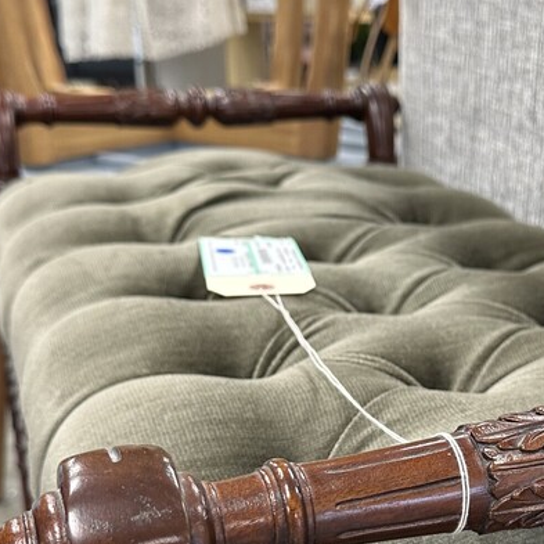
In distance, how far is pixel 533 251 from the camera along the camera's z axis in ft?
2.66

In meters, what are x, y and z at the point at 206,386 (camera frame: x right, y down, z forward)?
(-0.03, 0.06, 0.55)

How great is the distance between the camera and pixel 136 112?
1160 millimetres

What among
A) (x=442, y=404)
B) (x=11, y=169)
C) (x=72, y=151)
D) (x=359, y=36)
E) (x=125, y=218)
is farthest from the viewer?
(x=359, y=36)

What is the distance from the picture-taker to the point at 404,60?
4.21 ft

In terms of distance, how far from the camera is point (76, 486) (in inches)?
12.9

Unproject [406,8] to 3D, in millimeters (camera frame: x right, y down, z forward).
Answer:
(164, -317, 1266)

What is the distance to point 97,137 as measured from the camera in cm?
150

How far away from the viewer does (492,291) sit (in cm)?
70

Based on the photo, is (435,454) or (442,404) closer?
(435,454)

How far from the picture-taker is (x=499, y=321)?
2.11 ft

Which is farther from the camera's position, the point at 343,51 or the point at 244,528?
the point at 343,51

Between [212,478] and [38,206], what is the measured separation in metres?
0.56

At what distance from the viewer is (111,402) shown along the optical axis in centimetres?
55

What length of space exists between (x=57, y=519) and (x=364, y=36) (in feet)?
7.74

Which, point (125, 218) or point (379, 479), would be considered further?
point (125, 218)

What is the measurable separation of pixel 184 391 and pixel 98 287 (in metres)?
0.21

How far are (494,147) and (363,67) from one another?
1.14m

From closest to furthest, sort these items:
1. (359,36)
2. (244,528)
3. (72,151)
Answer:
(244,528) → (72,151) → (359,36)

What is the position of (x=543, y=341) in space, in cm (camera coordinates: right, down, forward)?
(16, 4, 60)

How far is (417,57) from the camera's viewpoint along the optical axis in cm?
124

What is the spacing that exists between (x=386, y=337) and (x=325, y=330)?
0.05 meters
